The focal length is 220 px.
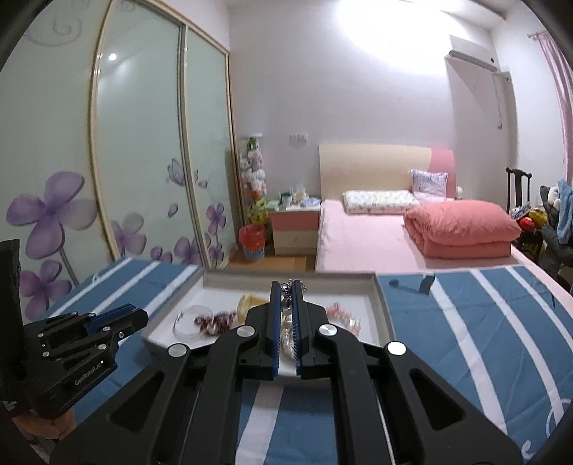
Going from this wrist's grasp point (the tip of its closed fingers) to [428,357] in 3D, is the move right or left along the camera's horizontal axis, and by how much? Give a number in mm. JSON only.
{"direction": "right", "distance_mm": 181}

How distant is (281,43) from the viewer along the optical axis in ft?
5.705

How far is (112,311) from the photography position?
0.488ft

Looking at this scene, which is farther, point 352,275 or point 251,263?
point 251,263

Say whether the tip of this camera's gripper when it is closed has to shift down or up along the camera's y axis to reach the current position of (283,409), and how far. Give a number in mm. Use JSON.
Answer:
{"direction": "down", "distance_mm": 150}

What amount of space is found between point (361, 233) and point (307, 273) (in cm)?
111.0

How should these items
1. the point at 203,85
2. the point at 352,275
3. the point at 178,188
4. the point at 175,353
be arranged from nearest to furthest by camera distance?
the point at 175,353, the point at 352,275, the point at 178,188, the point at 203,85

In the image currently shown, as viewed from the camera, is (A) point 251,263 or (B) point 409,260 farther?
(A) point 251,263

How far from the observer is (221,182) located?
1.999 m

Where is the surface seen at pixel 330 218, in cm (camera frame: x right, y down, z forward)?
(34.5, -10.8, 170.3)

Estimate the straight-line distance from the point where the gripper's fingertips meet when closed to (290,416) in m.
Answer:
0.157

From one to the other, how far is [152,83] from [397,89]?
7.179ft

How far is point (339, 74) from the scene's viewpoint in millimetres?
1778

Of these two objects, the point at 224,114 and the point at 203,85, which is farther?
the point at 224,114

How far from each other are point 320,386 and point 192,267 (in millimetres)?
408

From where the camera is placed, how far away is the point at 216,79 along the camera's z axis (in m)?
1.717

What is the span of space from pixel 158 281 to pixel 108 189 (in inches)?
30.19

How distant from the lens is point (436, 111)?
167.8cm

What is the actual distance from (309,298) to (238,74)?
2486 mm

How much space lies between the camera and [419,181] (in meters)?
1.820

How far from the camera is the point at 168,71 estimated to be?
1087mm

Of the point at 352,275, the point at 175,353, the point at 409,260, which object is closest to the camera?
the point at 175,353

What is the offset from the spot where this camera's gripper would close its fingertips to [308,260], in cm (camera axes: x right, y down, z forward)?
(20.3, 22.3, 190.0)

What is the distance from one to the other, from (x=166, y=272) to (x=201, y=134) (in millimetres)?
1512

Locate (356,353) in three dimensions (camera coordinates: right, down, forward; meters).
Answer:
(0.023, 0.040, 0.063)

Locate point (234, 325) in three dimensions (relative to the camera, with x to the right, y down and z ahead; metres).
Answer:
(-0.078, 0.141, 0.307)

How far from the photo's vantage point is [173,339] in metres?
0.272
